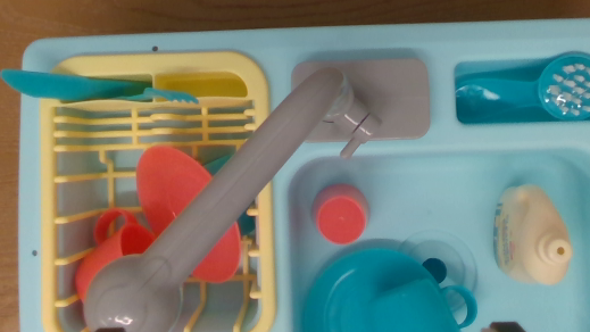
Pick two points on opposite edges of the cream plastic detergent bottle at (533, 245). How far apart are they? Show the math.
Physical size ≈ 6.1 cm
Edges: (533, 185), (533, 283)
Size in the image = 283 − 185 = 98 px
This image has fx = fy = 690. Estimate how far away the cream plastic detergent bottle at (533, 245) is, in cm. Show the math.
Depth = focal length × physical size / size in the image = 690 × 6.1 / 98 = 42.9 cm
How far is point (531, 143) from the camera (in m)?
0.427
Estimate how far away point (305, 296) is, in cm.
48.0
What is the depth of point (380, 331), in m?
0.438
